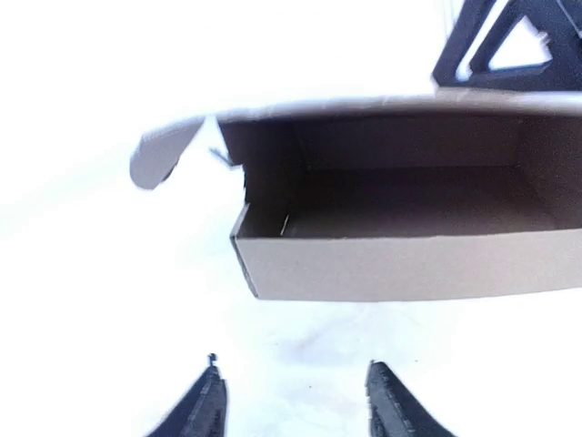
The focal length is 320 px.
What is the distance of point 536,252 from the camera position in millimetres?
159

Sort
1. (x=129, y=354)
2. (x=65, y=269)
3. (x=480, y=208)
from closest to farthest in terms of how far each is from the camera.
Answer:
(x=129, y=354), (x=480, y=208), (x=65, y=269)

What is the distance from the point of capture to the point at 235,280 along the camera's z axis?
0.26m

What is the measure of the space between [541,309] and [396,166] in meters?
0.22

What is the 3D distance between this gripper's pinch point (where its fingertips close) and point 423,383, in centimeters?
10.4

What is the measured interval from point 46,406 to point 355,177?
372 millimetres

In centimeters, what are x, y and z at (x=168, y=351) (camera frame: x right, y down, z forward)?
(-8.9, 9.6, 20.7)

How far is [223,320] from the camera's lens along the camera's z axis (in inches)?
8.83

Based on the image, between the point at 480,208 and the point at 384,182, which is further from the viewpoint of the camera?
the point at 384,182

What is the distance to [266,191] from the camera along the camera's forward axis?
0.26 metres

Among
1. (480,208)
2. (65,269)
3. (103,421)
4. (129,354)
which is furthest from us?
(65,269)

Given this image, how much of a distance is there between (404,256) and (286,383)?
0.338 feet

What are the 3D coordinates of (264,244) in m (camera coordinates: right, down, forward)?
(-0.017, 0.015, 0.192)

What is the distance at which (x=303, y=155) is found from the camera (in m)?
0.36

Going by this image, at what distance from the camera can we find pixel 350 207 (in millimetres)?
303

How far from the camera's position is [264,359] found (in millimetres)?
192

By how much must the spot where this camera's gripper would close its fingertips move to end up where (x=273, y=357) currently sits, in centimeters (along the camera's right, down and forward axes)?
(-1.3, 3.7, 9.8)

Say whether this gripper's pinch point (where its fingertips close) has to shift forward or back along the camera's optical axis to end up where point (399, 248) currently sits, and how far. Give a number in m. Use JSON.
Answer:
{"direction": "forward", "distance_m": 0.083}

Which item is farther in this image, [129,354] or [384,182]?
[384,182]

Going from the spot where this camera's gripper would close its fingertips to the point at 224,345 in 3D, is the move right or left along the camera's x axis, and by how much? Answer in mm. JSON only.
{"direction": "left", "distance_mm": 48}

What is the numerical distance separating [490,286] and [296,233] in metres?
0.17

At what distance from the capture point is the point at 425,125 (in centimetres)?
31.0

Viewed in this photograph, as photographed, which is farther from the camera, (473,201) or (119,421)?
(473,201)

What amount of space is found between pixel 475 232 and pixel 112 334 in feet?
1.03

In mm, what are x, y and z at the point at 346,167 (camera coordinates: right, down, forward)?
(63, -59, 362)

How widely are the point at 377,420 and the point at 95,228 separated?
424 millimetres

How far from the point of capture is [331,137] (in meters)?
0.34
